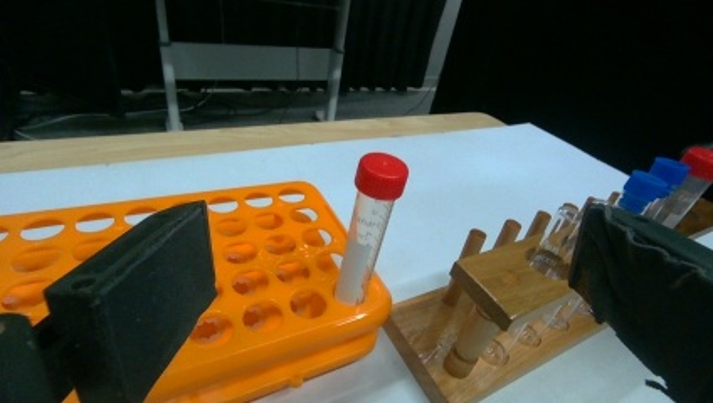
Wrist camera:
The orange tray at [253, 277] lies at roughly 0.187 m from the camera.
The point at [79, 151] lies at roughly 0.358 m from the camera.
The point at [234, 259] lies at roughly 0.199 m from the camera.
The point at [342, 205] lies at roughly 0.331 m from the camera.
